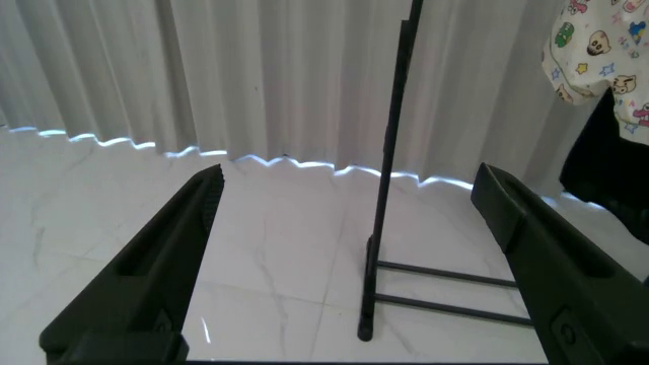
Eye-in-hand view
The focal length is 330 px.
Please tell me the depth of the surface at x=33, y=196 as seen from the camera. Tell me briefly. Close to 1.24 meters.
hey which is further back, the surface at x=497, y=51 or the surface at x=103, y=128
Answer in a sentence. The surface at x=103, y=128 is the farther one.
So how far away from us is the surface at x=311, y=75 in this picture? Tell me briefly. 1.35 meters, roughly.
